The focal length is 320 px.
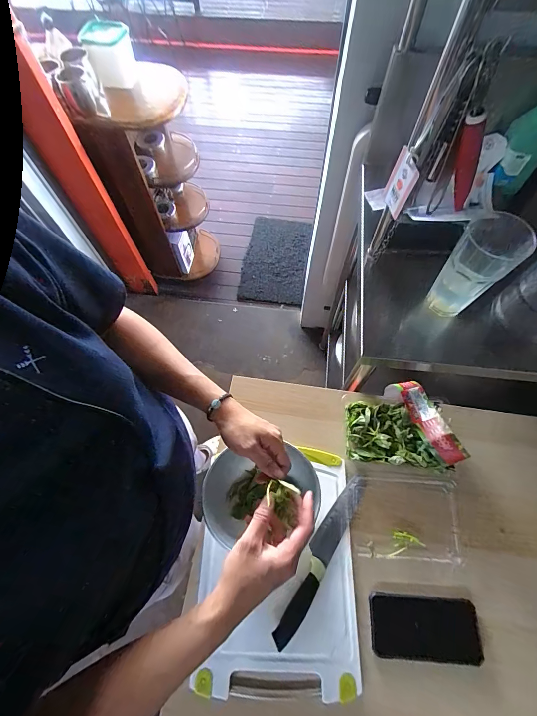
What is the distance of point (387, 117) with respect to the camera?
0.651m

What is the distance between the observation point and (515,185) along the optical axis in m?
0.670

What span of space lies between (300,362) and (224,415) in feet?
3.694

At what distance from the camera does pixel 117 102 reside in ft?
3.740

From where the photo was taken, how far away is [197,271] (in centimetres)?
181.7

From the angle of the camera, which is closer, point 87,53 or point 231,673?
point 231,673

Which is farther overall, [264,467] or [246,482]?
[246,482]

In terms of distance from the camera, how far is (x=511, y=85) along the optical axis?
545 mm

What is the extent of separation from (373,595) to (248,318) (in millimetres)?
1279

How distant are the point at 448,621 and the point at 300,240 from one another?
5.828 ft

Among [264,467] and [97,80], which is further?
[97,80]

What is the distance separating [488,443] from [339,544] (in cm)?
35.8

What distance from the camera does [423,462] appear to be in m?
0.572

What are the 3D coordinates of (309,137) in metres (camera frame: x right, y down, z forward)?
(0.305, -1.642, 2.385)

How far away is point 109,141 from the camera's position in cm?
108.8

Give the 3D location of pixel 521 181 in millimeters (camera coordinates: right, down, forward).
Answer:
(521, -363, 661)

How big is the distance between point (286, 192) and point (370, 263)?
181.0 cm

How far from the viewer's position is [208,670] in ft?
1.567

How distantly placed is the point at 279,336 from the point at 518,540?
3.820 ft

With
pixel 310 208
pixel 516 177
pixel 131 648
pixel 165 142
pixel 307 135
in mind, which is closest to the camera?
pixel 131 648

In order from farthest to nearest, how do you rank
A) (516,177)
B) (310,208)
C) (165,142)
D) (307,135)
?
(307,135), (310,208), (165,142), (516,177)

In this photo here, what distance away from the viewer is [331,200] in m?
1.033

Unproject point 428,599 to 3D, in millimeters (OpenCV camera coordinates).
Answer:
(259, 392, 520)
